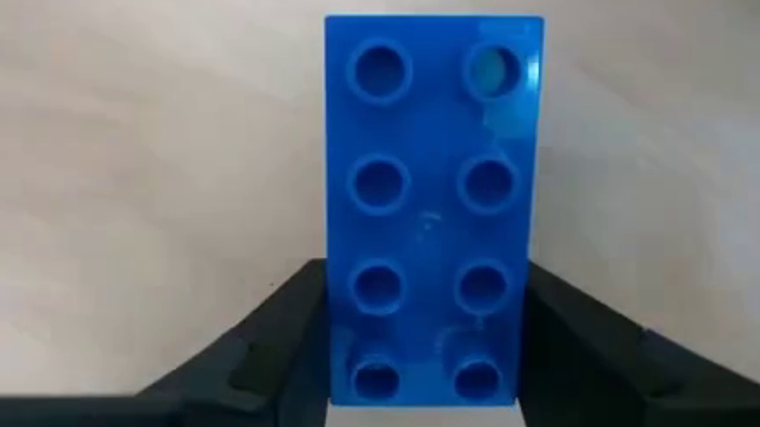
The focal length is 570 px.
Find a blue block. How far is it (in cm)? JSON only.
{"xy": [433, 75], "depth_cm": 8.1}
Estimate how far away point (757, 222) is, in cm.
11.4
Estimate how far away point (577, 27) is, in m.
0.115
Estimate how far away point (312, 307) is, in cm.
8.2
